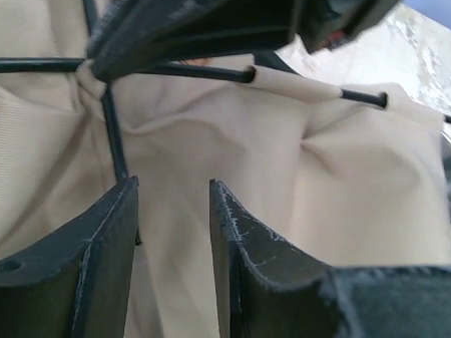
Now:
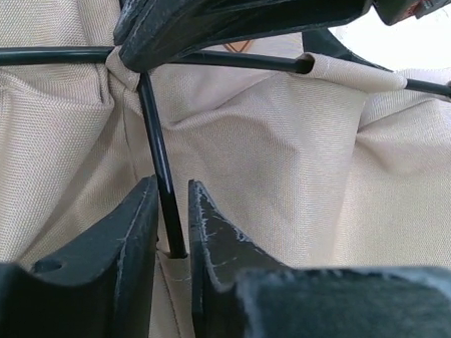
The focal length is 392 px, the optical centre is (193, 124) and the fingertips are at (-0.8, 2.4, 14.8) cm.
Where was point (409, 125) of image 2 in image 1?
[347, 130]
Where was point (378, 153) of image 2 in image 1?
[320, 154]
